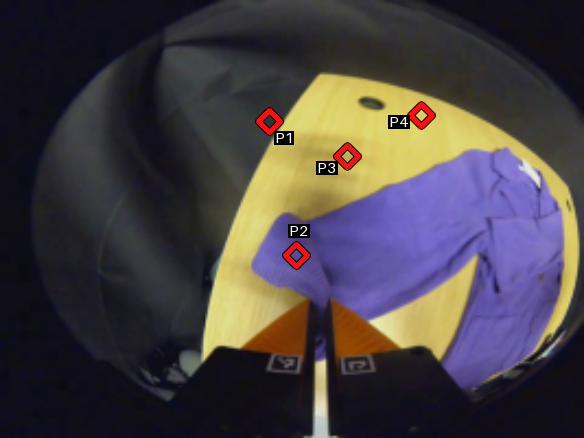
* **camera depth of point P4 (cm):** 27
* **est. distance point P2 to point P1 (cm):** 55
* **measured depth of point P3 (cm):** 25
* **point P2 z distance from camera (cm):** 18
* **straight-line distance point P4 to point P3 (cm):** 22
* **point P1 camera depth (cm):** 55
